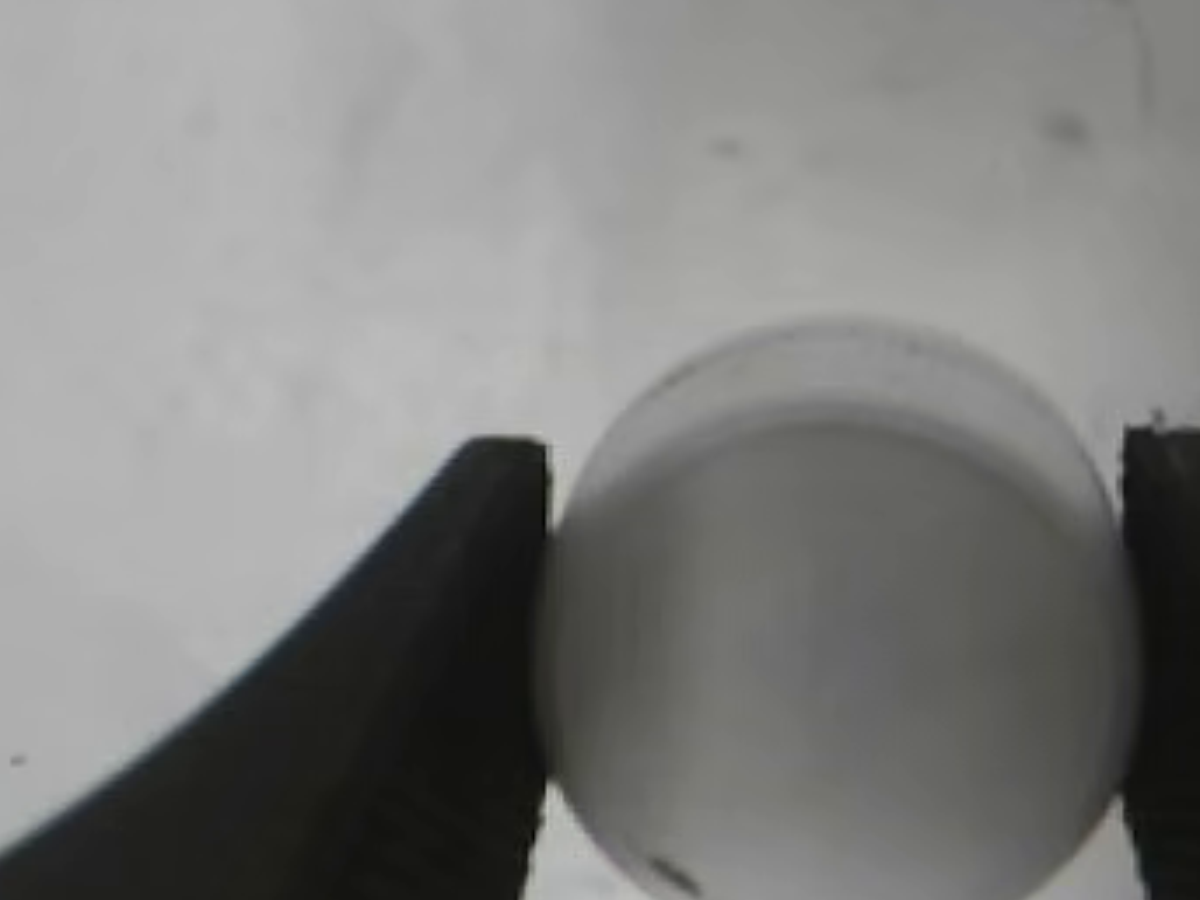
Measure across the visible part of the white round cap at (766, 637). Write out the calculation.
Real size ≈ 3.6 cm
Edge pixels: (540, 637), (1131, 637)
Size in pixels = 1131 − 540 = 591 px
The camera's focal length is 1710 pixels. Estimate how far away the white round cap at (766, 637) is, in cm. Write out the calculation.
Depth = focal length × real size / size in pixels = 1710 × 3.6 / 591 = 10.4 cm
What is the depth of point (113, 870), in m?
0.071
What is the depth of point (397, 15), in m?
0.169
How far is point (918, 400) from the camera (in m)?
0.103
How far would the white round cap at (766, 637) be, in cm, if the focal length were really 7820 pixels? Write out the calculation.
Depth = focal length × real size / size in pixels = 7820 × 3.6 / 591 = 47.6 cm
